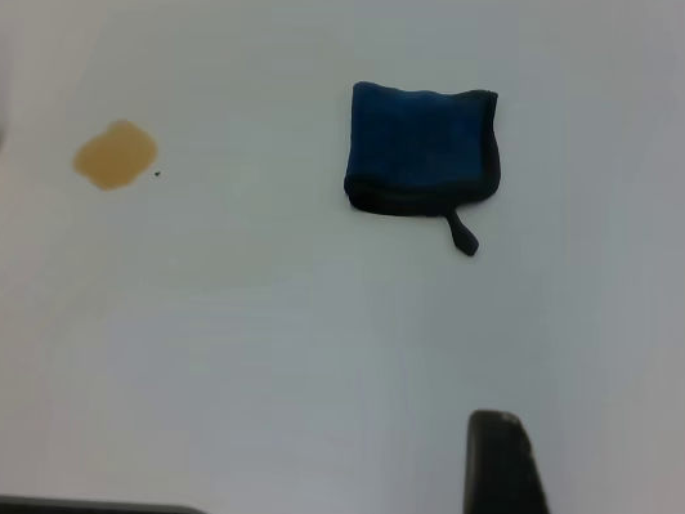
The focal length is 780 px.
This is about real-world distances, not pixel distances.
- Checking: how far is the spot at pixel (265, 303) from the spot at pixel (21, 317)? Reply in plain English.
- About 164 mm, straight-line.
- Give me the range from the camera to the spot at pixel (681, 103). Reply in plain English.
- About 608 mm.
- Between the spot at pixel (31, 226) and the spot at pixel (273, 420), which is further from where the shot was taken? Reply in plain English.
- Probably the spot at pixel (31, 226).
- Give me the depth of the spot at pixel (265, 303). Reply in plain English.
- Around 526 mm.
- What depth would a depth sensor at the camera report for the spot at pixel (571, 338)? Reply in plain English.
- The camera is 499 mm from the spot at pixel (571, 338).
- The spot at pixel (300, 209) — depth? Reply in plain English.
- I'd estimate 568 mm.
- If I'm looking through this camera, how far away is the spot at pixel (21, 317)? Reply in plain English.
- Roughly 530 mm.
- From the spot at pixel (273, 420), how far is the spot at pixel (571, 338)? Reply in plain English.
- Approximately 194 mm.
